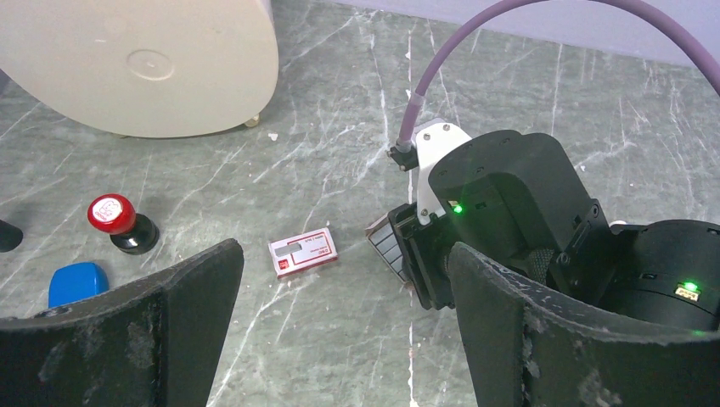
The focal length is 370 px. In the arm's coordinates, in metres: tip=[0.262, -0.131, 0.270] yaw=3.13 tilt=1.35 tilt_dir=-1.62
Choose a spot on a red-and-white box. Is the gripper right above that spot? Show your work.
Red-and-white box: at (300, 252)
Where the gripper would land: (306, 332)
Error right in the picture ≈ -0.013 m
Error up in the picture ≈ 0.080 m
Picture right, in the arm's axes = (cos(yaw), sin(yaw)) = (cos(3.13), sin(3.13)) = (-1.000, 0.012)
Picture up, in the arm's axes = (-sin(yaw), cos(yaw)) = (-0.012, -1.000)
Move = error right × picture right + error up × picture up = -0.013 × (-1.000, 0.012) + 0.080 × (-0.012, -1.000) = (0.012, -0.080) m
New position = tip + move = (0.262, -0.131) + (0.012, -0.080) = (0.274, -0.211) m
Length of the move = √(0.012² + (-0.080)²) = 0.081 m
Lined up (within 0.02 m)? 0.081 ≥ 0.02, so no
